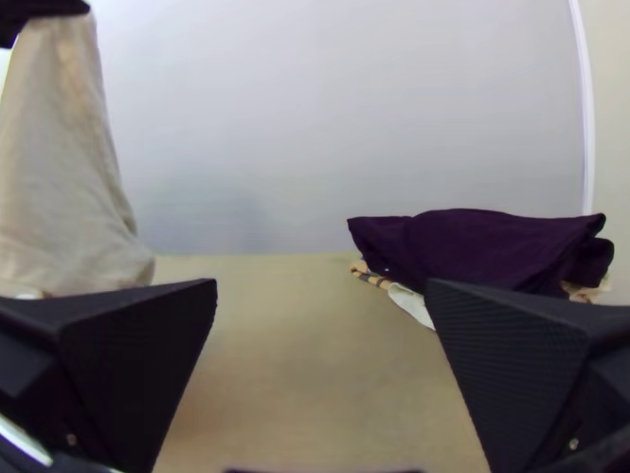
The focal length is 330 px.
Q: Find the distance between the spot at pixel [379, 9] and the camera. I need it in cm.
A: 51.6 cm.
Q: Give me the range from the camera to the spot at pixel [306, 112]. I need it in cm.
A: 59.9 cm.
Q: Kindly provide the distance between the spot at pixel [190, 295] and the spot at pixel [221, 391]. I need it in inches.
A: 8.7 in.
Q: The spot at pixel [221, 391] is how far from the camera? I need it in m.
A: 0.262 m.
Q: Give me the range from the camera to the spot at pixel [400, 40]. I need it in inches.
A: 21.0 in.
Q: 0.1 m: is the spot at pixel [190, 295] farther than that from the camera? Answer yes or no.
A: No.
